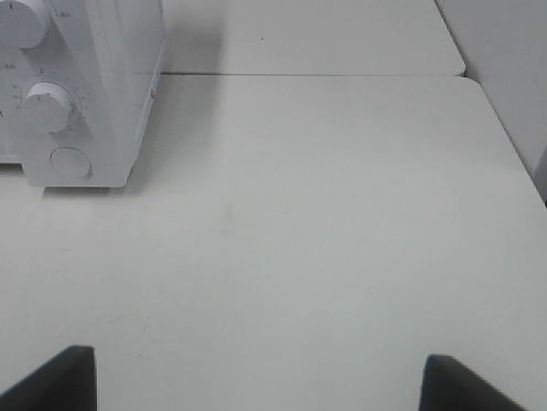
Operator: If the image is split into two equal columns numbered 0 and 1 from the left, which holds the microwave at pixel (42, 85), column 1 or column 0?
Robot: Column 0
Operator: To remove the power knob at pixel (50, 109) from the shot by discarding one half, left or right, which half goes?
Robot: Left
